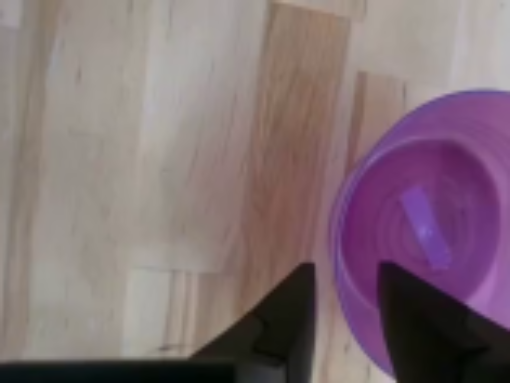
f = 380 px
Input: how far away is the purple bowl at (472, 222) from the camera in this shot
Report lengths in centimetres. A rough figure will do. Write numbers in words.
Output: nineteen centimetres
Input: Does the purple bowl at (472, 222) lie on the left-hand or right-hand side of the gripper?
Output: right
